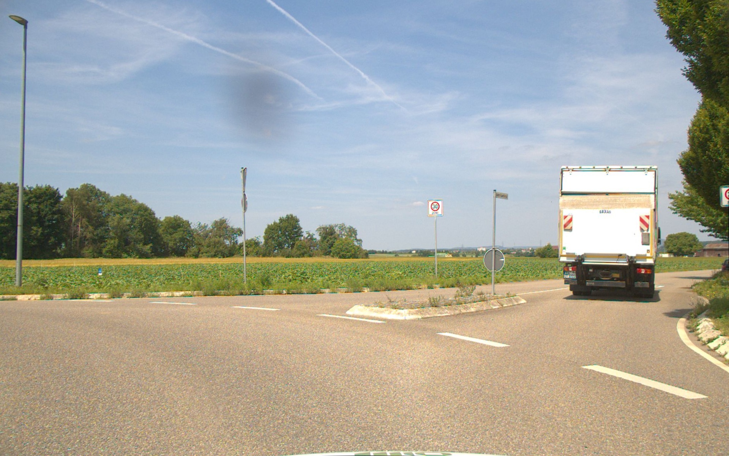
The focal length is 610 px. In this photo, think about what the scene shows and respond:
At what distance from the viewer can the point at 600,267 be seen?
20.2 metres

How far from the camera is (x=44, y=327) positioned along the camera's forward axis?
34.1ft

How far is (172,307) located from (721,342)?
1166cm

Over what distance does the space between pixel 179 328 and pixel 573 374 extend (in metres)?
6.48

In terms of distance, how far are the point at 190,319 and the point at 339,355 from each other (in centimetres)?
480

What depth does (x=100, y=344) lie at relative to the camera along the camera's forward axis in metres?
8.49

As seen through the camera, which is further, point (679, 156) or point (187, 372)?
point (679, 156)

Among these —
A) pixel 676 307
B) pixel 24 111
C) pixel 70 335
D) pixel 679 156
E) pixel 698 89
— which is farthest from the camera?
pixel 679 156

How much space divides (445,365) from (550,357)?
5.08 ft

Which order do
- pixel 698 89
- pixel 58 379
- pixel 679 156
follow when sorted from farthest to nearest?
1. pixel 679 156
2. pixel 698 89
3. pixel 58 379

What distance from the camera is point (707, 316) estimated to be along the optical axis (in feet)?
37.6

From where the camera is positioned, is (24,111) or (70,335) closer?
(70,335)

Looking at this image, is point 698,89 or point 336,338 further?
point 698,89

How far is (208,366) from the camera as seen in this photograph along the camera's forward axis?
23.4ft

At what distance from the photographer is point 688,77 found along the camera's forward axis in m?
11.2

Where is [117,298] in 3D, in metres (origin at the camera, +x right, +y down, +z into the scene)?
(-7.39, 2.07, 17.88)

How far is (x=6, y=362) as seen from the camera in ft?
23.5

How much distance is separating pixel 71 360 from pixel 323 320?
527 centimetres

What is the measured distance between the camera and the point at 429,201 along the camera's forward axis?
25859 mm

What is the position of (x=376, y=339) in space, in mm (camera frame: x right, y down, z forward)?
(89, 1670, 9376)

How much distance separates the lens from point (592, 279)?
1751cm

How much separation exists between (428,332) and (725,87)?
5919 millimetres

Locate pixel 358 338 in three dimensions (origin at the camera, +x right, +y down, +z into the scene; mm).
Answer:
(-180, 1680, 9508)
